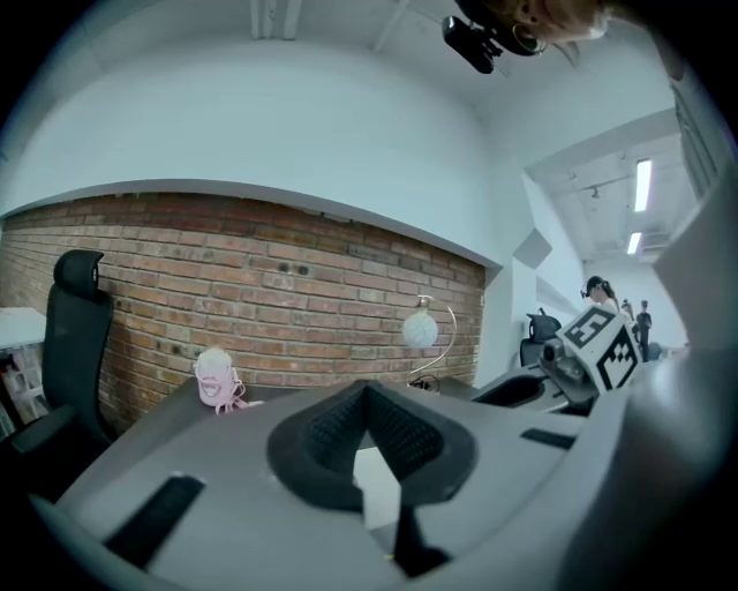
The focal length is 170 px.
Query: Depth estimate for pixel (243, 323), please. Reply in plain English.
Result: Pixel (243, 323) lies at roughly 526mm from the camera.
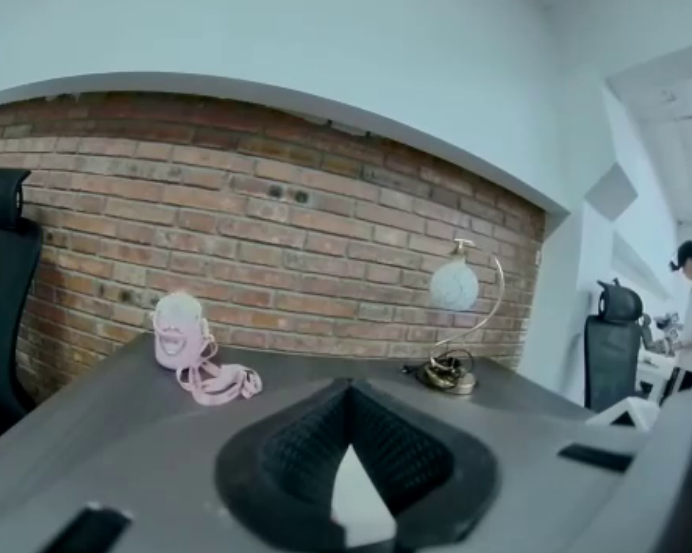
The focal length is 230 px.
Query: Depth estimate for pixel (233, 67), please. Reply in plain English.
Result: Pixel (233, 67) lies at roughly 406mm from the camera.
